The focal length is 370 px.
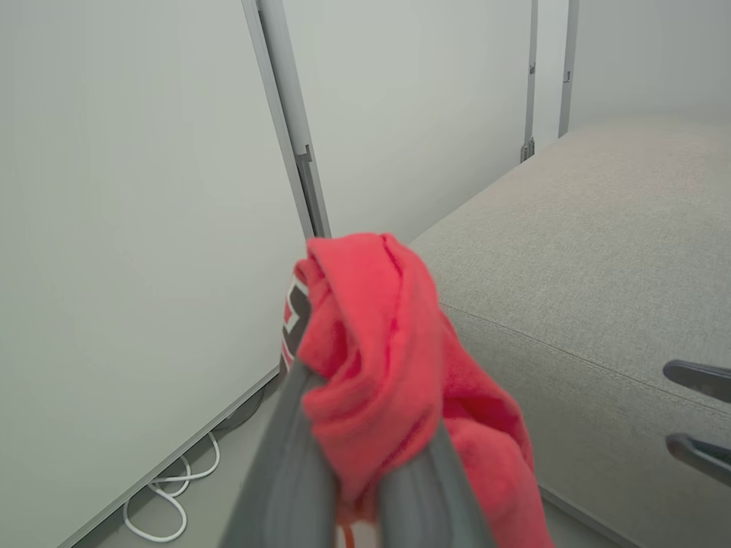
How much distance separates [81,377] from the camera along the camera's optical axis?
1.784ft

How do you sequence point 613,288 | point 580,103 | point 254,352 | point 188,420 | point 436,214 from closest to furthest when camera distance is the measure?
point 613,288, point 188,420, point 254,352, point 436,214, point 580,103

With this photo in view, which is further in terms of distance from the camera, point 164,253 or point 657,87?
point 657,87

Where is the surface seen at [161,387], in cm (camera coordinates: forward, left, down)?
(64.2, 35.4, 19.8)

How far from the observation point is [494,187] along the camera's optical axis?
793mm

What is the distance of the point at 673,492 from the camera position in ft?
1.170

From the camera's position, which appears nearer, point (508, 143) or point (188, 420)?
point (188, 420)

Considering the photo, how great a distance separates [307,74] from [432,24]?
0.420 meters

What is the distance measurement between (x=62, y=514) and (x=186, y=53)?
2.444ft

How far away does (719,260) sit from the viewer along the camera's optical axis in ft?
1.444

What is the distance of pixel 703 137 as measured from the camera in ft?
2.554

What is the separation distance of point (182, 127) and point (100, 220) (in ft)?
0.596

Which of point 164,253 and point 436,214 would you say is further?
point 436,214

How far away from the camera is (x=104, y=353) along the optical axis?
0.559 meters

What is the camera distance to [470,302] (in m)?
0.499

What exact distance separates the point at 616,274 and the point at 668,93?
102.9 centimetres

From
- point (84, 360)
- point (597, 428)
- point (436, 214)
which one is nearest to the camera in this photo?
point (597, 428)

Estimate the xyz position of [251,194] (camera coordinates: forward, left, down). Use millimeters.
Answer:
(674, 208, -146)

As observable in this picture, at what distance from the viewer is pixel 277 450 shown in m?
0.062

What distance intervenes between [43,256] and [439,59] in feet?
3.111

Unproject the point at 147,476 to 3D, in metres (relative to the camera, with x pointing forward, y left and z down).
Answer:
(0.667, 0.395, 0.368)

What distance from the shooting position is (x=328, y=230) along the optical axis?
2.744ft

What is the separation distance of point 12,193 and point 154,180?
16.9 centimetres
